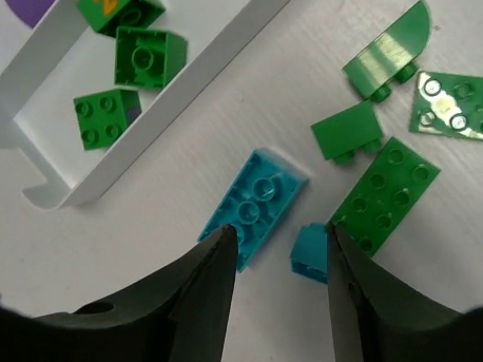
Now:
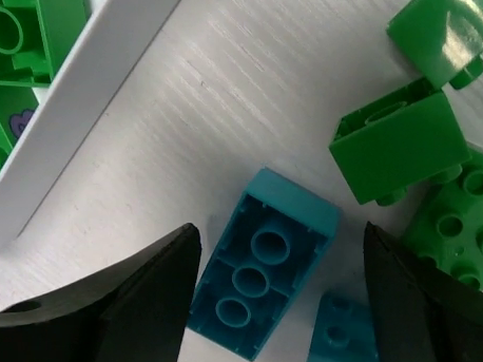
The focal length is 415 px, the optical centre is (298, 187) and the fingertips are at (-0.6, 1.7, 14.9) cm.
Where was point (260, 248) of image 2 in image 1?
[257, 190]
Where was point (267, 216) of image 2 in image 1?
[264, 169]
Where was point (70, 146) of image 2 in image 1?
[155, 132]
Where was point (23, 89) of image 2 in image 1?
[136, 94]
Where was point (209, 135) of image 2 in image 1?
[241, 132]
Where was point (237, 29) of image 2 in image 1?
[266, 72]
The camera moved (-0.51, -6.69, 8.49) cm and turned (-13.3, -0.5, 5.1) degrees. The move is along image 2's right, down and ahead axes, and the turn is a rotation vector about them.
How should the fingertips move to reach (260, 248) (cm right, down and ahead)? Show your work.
Same point in image 1: (257, 190)
Lens distortion: small
With the camera's turn undone = (257, 190) rotated by (13.3, 0.5, -5.1) degrees = (256, 96)
Parallax in y = 96 − 248 = -152 px
Pixels from centre = 96 − 187 = -91 px
Depth = (focal length × move down − pixels from centre × move ahead) / parallax = (415 × (-6.69) − (-91) × 8.49) / (-152) = (-2776.35 − (-772.59)) / (-152) = -2003.76 / (-152) = 13.2 cm
Right of the camera = (x − centre x) × depth / focal length = (260 − 298) × 13.2 / 415 = -1.2 cm
Down from the camera = (y − centre y) × depth / focal length = (248 − 187) × 13.2 / 415 = 1.9 cm
From the fingertips = (right, down, depth) − fingertips = (-1.2, 1.9, 13.2) − (-0.6, 1.7, 14.9) = (-0.6, 0.2, -1.7) cm
Between the fingers? maybe
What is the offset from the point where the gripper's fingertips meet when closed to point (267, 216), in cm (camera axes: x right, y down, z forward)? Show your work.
Same point in image 1: (264, 169)
Lens distortion: small
With the camera's turn undone = (264, 169) rotated by (13.3, 0.5, -5.1) degrees = (261, 73)
Parallax in y = 73 − 216 = -143 px
Pixels from centre = 73 − 187 = -114 px
Depth = (focal length × move down − pixels from centre × move ahead) / parallax = (415 × (-6.69) − (-114) × 8.49) / (-143) = (-2776.35 − (-967.86)) / (-143) = -1808.49 / (-143) = 12.6 cm
Right of the camera = (x − centre x) × depth / focal length = (267 − 298) × 12.6 / 415 = -0.9 cm
Down from the camera = (y − centre y) × depth / focal length = (216 − 187) × 12.6 / 415 = 0.9 cm
From the fingertips = (right, down, depth) − fingertips = (-0.9, 0.9, 12.6) − (-0.6, 1.7, 14.9) = (-0.3, -0.8, -2.3) cm
Between the fingers? no
